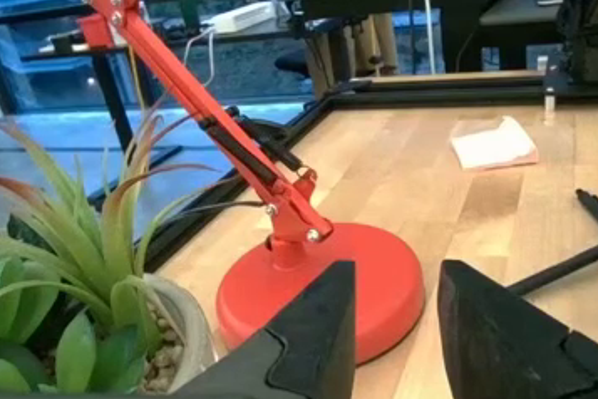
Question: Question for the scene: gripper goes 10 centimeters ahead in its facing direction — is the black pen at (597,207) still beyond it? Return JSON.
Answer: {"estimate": true}

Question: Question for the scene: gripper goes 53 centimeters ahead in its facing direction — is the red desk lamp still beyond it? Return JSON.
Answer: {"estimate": false}

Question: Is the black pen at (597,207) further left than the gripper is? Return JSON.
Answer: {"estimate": false}

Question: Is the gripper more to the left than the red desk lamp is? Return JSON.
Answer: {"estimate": false}

